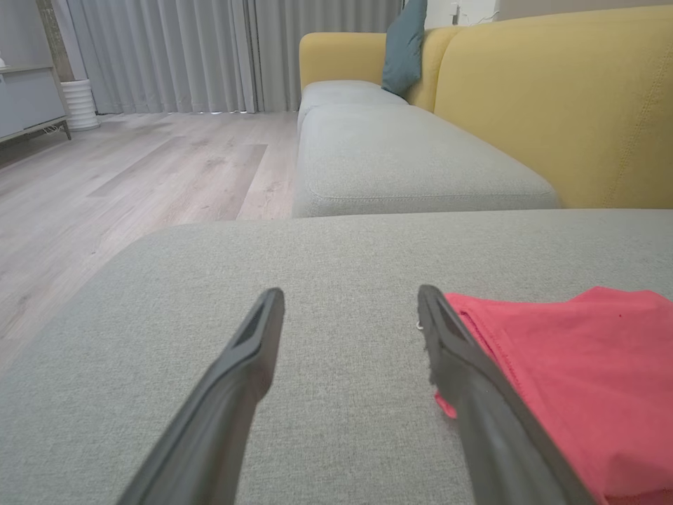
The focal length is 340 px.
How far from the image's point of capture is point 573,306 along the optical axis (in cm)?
23.9

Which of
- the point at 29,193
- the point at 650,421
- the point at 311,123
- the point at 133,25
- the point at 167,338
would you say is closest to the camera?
the point at 650,421

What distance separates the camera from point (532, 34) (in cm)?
89.2

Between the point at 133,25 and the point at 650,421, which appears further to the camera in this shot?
the point at 133,25

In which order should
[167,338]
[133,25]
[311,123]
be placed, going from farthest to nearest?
[133,25] → [311,123] → [167,338]

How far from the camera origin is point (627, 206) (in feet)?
2.112

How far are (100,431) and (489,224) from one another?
462 millimetres

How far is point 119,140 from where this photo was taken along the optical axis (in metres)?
2.507

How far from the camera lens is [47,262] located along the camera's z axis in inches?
42.88

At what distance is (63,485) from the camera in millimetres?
192

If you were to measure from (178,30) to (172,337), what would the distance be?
12.460 feet

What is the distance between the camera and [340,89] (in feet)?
6.658

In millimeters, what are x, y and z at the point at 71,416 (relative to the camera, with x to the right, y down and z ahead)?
(-182, 113, 229)

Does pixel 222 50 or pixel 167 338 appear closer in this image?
pixel 167 338

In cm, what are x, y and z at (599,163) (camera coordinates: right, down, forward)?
(51.8, -17.8, 65.3)

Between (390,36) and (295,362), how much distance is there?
7.037 feet

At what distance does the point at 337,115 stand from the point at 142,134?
6.859 feet

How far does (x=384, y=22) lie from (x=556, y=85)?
307.7 cm

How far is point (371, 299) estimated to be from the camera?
0.314 metres

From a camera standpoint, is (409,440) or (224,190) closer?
(409,440)

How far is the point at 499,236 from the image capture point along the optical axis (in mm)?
420

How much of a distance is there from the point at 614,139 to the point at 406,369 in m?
0.671

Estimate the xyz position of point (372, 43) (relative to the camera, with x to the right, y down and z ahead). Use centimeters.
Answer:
(26.6, -153.3, 254.9)
